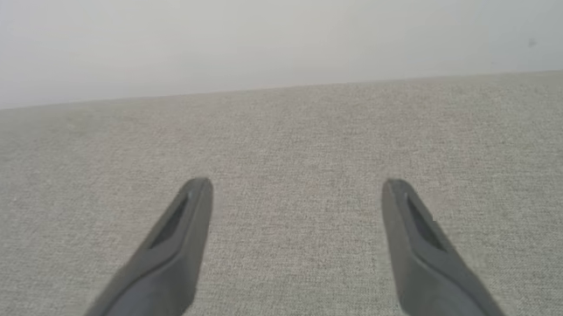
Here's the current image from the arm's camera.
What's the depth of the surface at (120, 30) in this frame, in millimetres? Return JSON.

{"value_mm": 574}

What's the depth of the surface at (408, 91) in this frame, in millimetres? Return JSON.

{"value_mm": 368}

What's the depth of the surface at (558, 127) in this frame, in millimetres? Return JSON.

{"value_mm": 294}

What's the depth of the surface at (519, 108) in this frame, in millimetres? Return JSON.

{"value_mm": 318}

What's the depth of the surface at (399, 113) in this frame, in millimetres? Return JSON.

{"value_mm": 338}

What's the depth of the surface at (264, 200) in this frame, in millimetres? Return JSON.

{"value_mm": 279}

